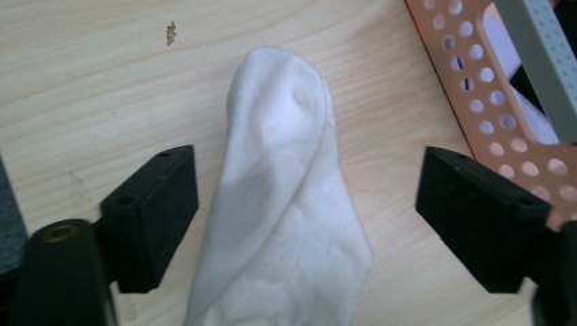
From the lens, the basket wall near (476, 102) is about 18.9 cm away.
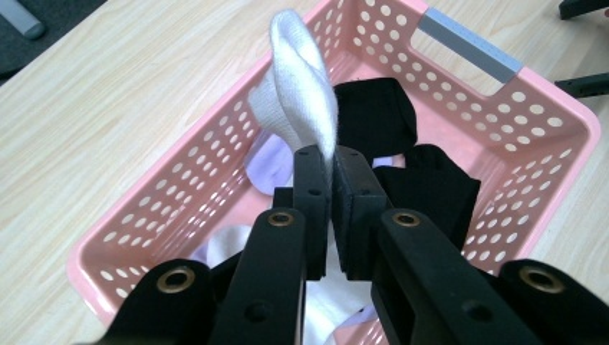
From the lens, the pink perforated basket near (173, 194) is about 23.0 cm away.
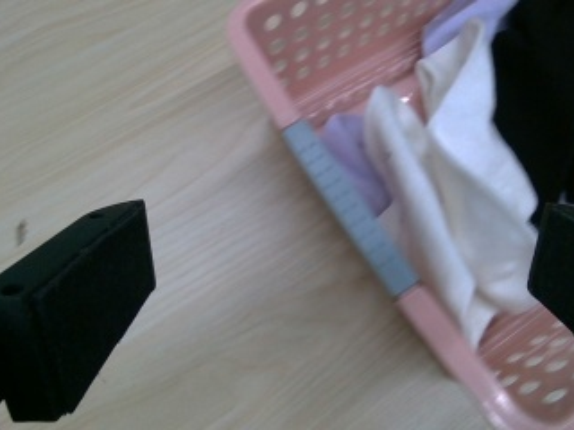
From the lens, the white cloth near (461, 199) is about 19.2 cm away.
